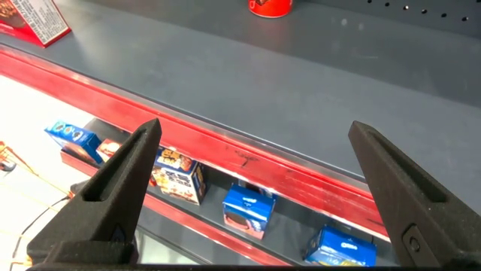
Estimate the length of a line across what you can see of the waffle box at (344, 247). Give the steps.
Actual size: about 11.9 cm
Endpoints: (309, 244), (376, 250)
Size in the image = sqrt((376 - 309)^2 + (250 - 244)^2) = 67 px
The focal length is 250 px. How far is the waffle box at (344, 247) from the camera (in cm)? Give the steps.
Distance = focal length * actual size / size in the image = 250 * 11.9 / 67 = 44.4 cm
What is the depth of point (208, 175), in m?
0.624
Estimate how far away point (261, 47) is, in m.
0.347
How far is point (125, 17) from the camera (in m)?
0.379
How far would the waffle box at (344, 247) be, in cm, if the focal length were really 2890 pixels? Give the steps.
Distance = focal length * actual size / size in the image = 2890 * 11.9 / 67 = 513.3 cm
